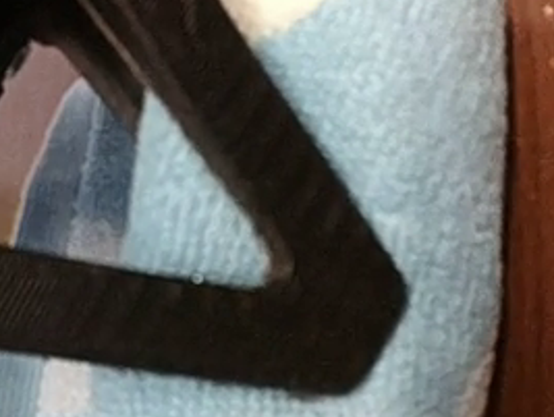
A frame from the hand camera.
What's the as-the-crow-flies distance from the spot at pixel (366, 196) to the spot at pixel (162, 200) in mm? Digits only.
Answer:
22
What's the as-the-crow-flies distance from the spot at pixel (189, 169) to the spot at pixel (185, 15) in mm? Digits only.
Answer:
18
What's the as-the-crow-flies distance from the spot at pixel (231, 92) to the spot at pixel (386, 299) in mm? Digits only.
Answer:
27
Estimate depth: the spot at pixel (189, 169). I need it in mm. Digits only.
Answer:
76
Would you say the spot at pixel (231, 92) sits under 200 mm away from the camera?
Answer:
yes
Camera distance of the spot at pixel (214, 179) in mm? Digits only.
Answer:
75
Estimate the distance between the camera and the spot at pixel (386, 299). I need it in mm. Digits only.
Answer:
72
